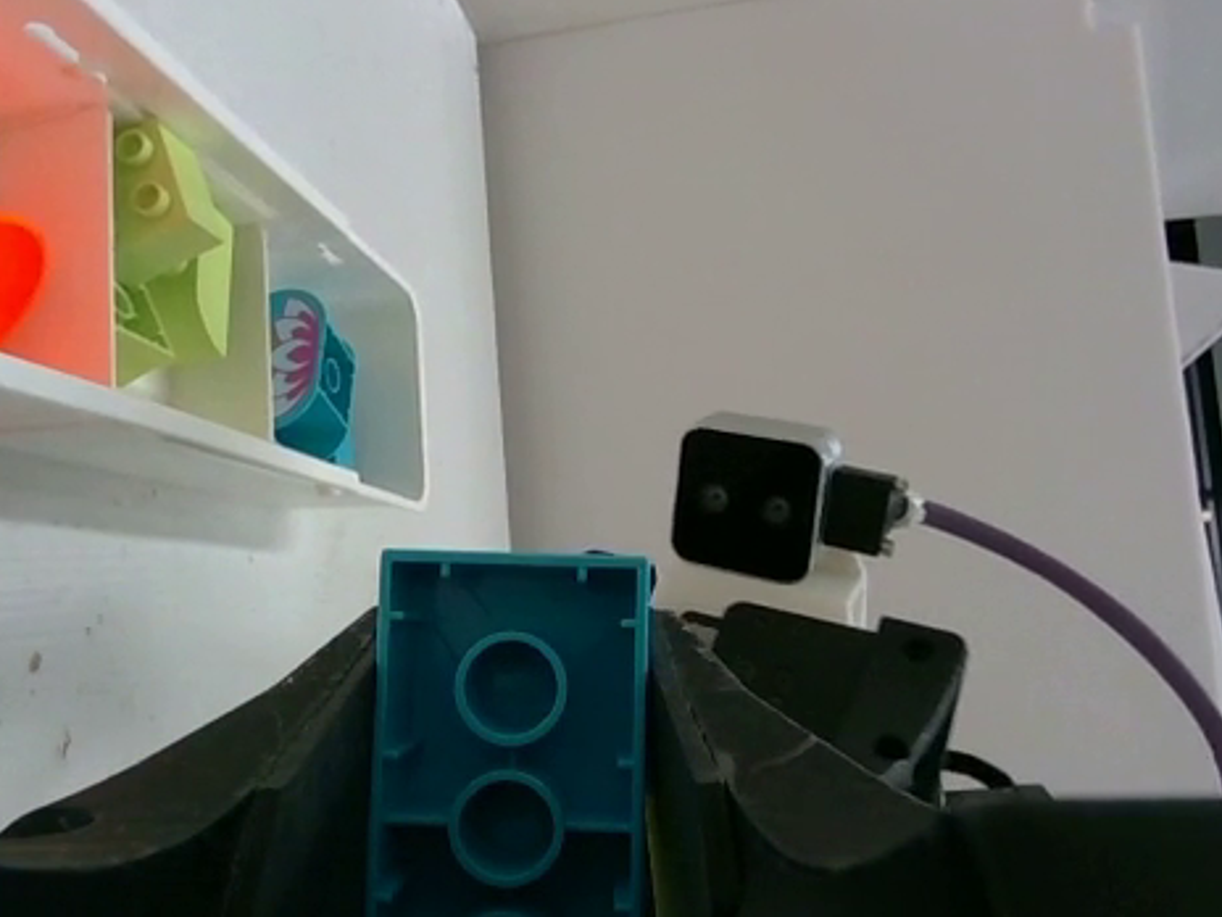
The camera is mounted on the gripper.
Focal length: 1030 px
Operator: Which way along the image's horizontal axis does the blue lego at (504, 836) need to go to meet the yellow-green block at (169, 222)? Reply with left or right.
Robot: left
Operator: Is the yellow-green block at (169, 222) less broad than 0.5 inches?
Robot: no
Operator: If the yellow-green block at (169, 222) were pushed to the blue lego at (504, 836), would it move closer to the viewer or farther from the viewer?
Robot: closer
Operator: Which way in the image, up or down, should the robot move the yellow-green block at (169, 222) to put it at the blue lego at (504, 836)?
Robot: down
